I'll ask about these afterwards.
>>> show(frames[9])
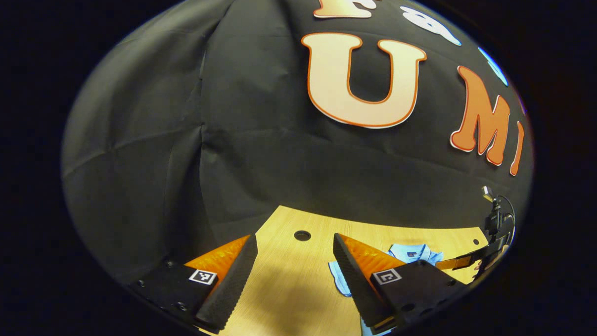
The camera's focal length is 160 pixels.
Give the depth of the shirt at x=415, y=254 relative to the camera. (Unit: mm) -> 338mm.
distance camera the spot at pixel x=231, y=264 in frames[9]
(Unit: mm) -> 87mm.
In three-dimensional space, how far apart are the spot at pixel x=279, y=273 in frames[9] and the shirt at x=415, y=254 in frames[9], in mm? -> 433mm.
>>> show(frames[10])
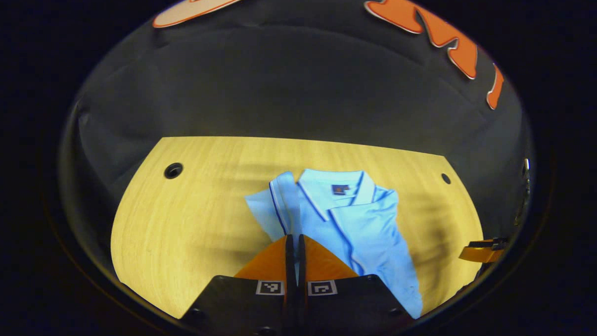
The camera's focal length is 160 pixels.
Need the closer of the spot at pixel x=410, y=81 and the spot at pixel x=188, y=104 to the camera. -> The spot at pixel x=410, y=81.
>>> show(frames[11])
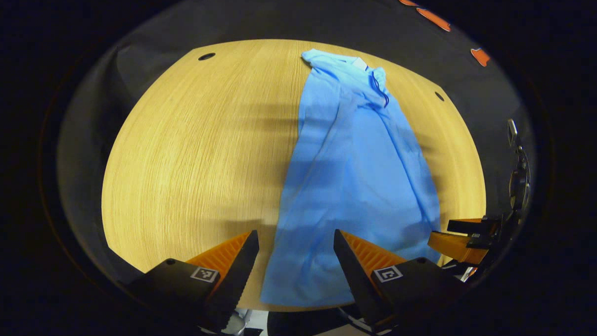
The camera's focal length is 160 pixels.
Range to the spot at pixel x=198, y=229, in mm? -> 158mm.
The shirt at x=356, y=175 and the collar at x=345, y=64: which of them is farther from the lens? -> The collar.
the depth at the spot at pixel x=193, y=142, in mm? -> 204mm.
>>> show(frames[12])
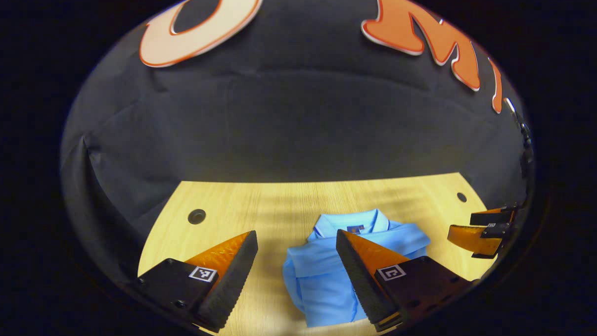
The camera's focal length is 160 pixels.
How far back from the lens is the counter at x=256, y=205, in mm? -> 397mm.
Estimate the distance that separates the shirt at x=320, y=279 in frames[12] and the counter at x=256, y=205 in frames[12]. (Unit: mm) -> 262mm.
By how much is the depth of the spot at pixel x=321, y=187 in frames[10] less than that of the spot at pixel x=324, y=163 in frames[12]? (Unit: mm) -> 61mm.
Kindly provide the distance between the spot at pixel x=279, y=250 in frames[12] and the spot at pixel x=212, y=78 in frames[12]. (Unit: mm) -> 389mm.
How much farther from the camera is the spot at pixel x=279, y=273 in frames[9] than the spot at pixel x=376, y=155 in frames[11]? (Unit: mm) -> 90mm.
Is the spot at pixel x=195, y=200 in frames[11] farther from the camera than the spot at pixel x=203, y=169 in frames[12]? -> No.
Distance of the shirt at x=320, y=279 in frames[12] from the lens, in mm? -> 220mm.
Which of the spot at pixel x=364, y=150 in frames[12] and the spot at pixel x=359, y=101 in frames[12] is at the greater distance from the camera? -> The spot at pixel x=364, y=150 in frames[12].
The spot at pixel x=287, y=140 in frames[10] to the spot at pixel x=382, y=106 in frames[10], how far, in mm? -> 290mm.
